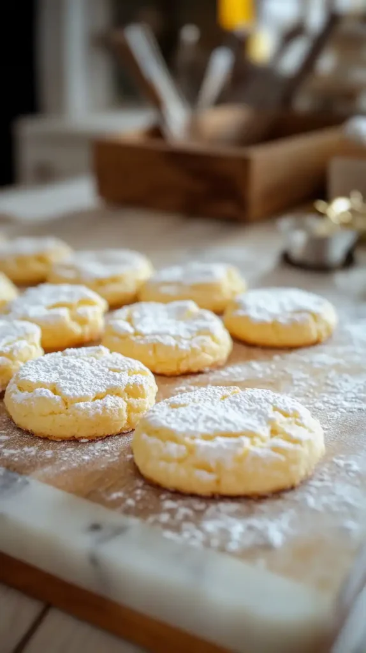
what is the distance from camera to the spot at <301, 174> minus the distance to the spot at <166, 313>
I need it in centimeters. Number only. 24.4
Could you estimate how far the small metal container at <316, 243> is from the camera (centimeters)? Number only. 69.2
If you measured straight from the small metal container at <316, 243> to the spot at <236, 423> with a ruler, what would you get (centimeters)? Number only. 24.5
